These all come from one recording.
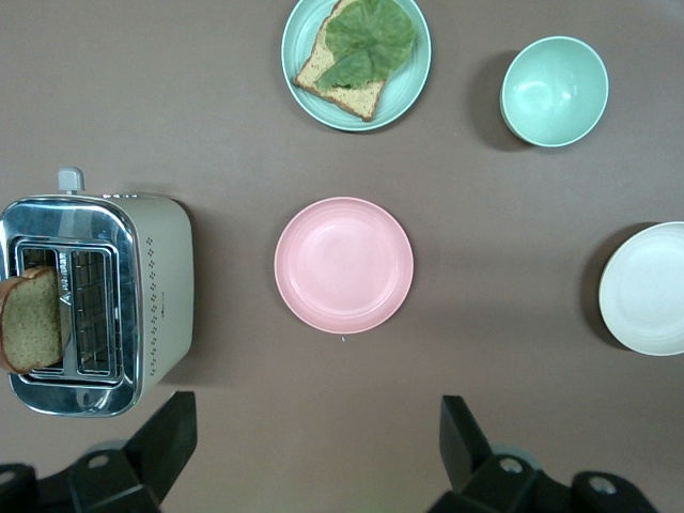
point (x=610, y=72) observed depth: 56.9 centimetres
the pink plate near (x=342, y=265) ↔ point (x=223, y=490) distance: 42.1 centimetres
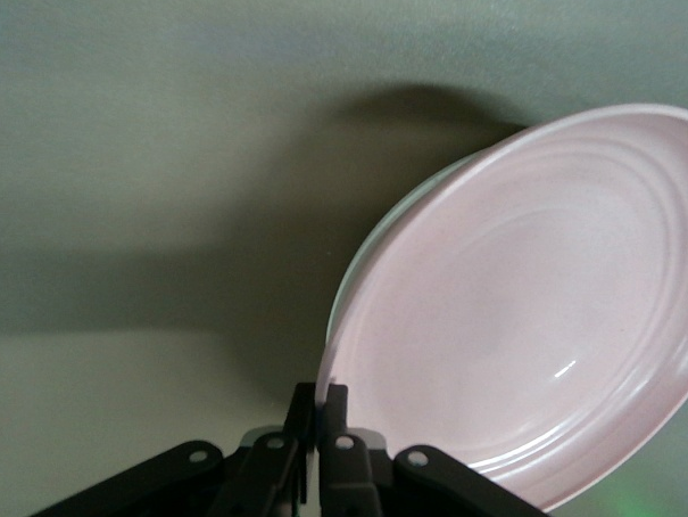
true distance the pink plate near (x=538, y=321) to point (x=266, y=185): 12.7 centimetres
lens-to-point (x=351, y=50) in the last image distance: 16.9 centimetres
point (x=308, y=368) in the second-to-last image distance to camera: 64.1 centimetres
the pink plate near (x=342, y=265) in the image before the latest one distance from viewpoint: 61.5 centimetres
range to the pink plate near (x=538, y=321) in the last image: 18.2 centimetres
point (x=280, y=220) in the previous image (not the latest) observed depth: 60.8 centimetres
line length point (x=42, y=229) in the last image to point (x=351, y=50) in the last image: 14.0 centimetres
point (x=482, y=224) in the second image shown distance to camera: 15.4 centimetres
